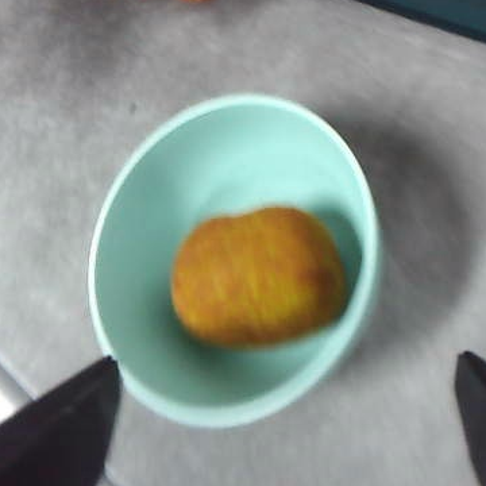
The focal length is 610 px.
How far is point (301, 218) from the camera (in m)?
0.24
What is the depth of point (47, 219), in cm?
34.0
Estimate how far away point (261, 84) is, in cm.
30.2
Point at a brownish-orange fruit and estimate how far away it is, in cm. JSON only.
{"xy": [258, 276], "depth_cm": 22.5}
